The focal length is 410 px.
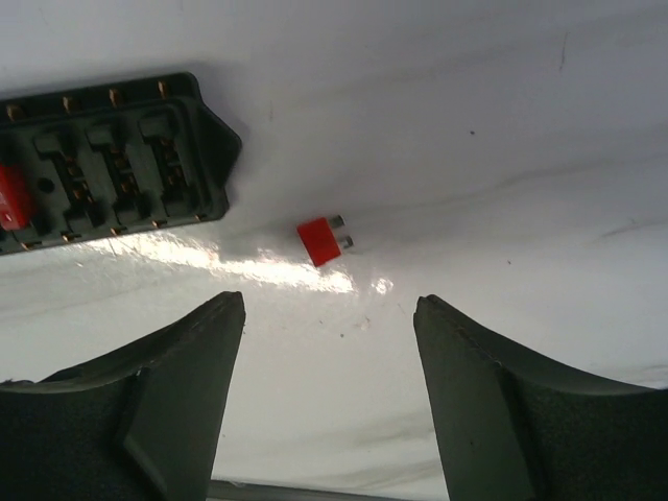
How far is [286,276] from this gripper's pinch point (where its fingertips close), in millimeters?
31

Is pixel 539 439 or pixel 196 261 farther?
pixel 196 261

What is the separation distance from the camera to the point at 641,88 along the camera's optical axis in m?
0.15

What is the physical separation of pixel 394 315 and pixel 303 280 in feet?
0.15

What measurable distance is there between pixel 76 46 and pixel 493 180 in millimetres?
154

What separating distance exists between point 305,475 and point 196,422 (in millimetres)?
153

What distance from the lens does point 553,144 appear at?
160mm

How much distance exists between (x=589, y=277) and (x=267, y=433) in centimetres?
17.5

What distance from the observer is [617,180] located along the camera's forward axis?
16.9 cm

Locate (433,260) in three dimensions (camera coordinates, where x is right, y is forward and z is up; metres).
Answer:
(0.042, 0.177, -0.003)

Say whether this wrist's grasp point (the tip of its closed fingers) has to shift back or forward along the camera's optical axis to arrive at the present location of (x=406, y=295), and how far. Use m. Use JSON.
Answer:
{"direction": "forward", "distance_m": 0.035}

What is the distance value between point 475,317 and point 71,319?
18.0cm

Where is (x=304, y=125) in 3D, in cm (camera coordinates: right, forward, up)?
(-1.2, 14.8, 4.6)

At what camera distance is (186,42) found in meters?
0.13

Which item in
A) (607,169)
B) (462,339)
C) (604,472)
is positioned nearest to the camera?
(604,472)

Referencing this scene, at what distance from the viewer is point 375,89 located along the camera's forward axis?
0.14m

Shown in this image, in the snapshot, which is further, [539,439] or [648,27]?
[648,27]

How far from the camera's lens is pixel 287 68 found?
0.14 meters

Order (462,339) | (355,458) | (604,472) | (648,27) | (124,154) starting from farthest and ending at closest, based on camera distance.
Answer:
(355,458) → (648,27) → (124,154) → (462,339) → (604,472)

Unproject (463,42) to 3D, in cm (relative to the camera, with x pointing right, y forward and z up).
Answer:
(4.4, 14.1, 7.3)

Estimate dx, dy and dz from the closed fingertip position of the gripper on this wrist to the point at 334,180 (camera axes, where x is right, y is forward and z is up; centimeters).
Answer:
(0.5, 0.8, 4.6)

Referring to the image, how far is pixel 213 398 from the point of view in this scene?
0.11 metres

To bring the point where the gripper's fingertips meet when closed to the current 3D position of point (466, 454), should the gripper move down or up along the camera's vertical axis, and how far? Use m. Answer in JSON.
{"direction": "down", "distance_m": 0.030}

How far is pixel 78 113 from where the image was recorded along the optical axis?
0.12m

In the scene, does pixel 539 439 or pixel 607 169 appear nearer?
pixel 539 439

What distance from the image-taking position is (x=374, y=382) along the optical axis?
0.20 metres
